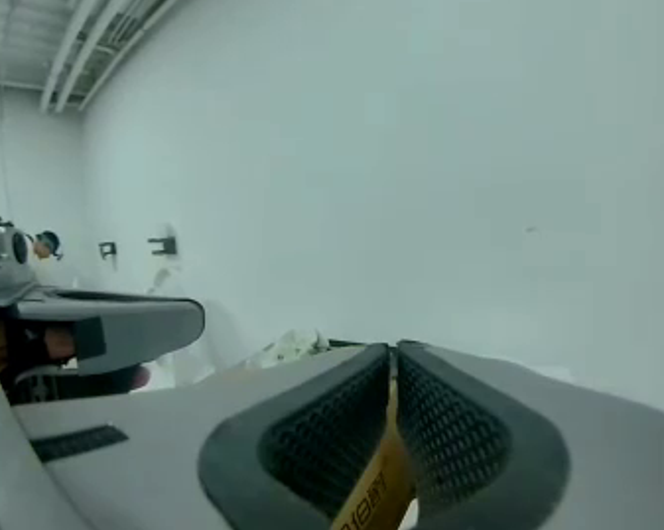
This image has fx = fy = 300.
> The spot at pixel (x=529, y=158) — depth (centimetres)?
60.4 centimetres
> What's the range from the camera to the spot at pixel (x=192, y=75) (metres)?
1.347 metres
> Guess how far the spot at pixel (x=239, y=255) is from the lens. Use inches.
51.1 inches
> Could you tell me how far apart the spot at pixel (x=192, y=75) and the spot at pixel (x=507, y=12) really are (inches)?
60.1 inches
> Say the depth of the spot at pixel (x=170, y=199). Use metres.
1.596 metres
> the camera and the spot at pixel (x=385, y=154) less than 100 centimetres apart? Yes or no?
Yes
